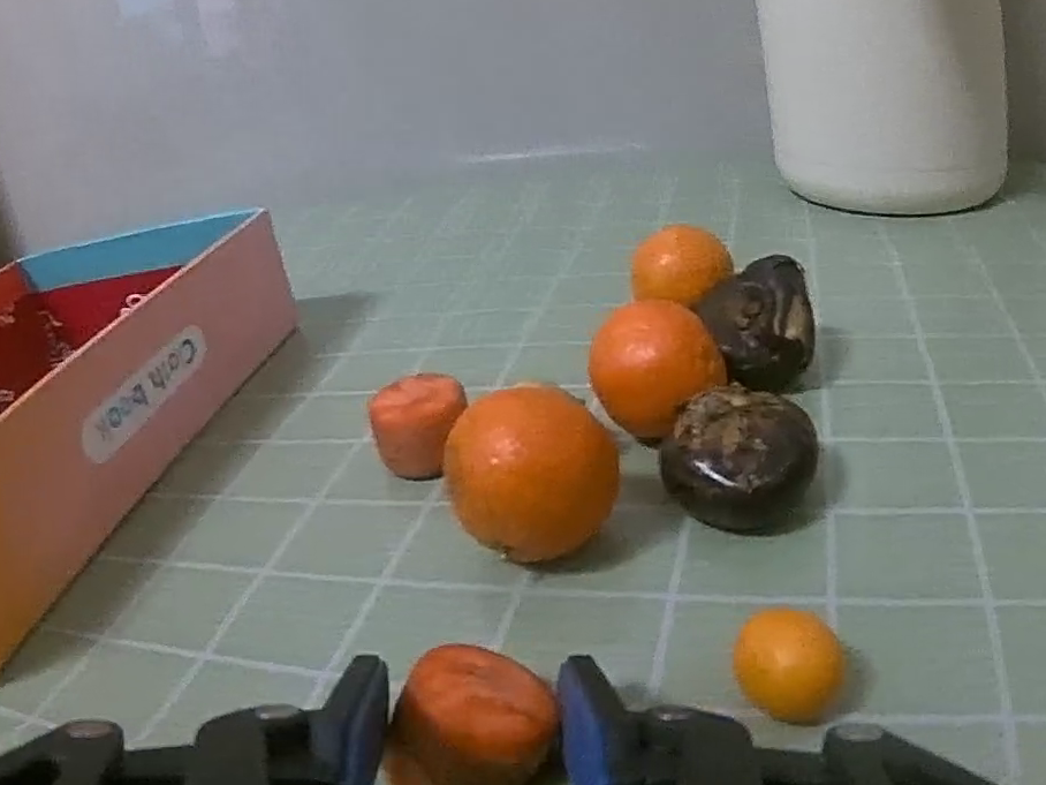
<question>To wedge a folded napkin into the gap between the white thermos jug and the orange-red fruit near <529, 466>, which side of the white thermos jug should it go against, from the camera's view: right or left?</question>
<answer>left</answer>
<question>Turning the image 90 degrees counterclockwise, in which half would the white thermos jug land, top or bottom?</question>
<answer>top</answer>
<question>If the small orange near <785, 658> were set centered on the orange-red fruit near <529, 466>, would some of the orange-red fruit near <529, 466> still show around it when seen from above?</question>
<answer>yes</answer>
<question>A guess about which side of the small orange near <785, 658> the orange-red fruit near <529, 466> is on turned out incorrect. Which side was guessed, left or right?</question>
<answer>right</answer>
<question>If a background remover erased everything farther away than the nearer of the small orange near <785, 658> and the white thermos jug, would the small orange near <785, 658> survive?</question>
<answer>yes</answer>
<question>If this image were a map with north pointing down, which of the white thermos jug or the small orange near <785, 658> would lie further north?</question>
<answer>the small orange</answer>
